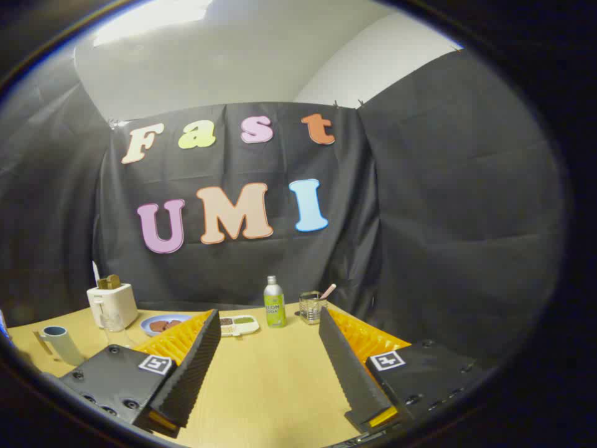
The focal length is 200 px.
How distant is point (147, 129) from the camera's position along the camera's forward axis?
3.468 feet

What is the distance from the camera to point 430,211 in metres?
0.760

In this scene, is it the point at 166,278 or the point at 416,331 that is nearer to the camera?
the point at 416,331

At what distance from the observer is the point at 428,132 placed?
2.330ft

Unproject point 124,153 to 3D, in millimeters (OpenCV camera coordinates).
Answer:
(-1226, -618, 984)

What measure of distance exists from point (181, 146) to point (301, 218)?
2.992ft

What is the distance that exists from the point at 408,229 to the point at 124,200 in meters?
1.595

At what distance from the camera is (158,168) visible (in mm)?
1001

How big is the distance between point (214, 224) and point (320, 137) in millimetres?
863

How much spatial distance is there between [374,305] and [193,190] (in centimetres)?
124.3

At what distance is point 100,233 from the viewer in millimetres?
819

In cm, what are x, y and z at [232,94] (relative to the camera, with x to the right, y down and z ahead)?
(-50.4, -125.6, 132.0)

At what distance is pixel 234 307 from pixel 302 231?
569 mm

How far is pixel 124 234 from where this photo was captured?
2.860 ft

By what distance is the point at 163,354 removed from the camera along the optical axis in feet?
0.214

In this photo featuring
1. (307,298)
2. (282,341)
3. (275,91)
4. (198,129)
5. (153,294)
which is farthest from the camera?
(275,91)

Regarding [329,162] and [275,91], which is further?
[275,91]

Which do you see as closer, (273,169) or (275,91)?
(273,169)

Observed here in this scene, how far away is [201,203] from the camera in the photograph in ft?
3.282

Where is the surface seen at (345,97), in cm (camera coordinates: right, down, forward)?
(39.0, -108.9, 123.0)

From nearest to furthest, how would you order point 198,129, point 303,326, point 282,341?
1. point 282,341
2. point 303,326
3. point 198,129

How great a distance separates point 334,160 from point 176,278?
1.163 meters

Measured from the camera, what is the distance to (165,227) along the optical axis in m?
0.943
